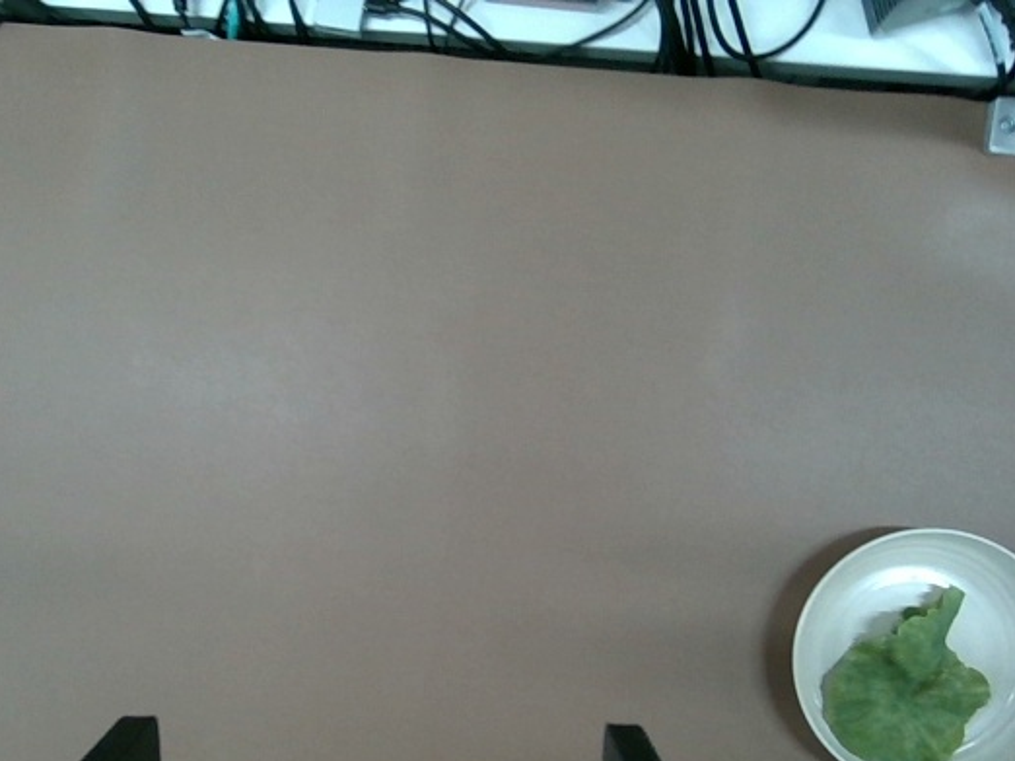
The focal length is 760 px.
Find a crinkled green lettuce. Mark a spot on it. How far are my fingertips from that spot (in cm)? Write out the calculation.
Where the fingertips would meet: pixel (382, 760), depth ≈ 16.4 cm
Crinkled green lettuce: pixel (901, 699), depth ≈ 55.9 cm
Ahead = object depth - fingertip depth = 55.9 - 16.4 = 39.5 cm
Right of the fingertips ≈ 36.3 cm
Down from the fingertips ≈ 10.5 cm
Straight-line distance = √(ahead² + right² + down²) = √(39.5² + 36.3² + 10.5²) = 54.7 cm
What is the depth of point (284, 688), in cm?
61.1
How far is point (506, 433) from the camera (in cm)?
59.4
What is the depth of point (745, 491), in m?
0.581
